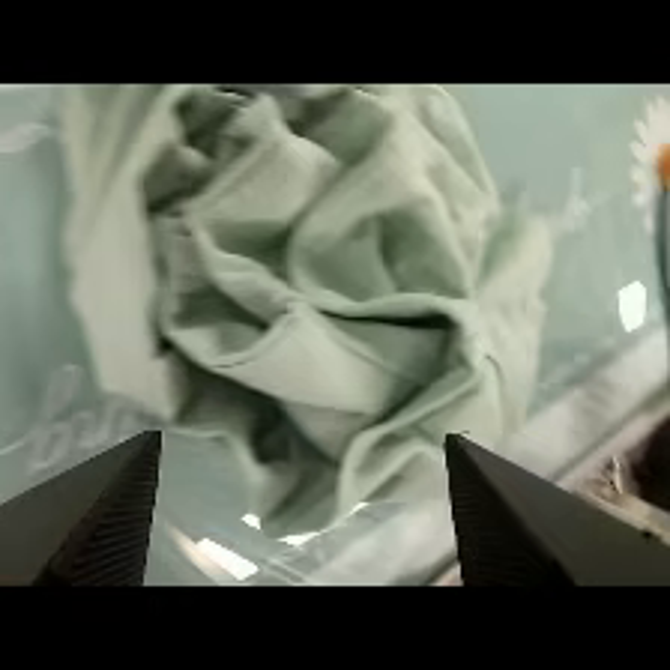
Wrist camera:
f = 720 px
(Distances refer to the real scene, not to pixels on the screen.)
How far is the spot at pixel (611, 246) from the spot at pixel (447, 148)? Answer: Around 19.0 cm.
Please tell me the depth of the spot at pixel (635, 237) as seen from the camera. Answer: Around 55.4 cm.
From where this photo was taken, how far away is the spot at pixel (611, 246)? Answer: Around 53.5 cm.
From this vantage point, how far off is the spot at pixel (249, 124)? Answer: Around 33.8 cm.
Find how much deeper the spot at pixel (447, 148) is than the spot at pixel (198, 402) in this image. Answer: Around 9.2 cm.
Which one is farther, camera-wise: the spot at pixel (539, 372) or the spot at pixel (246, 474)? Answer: The spot at pixel (539, 372).
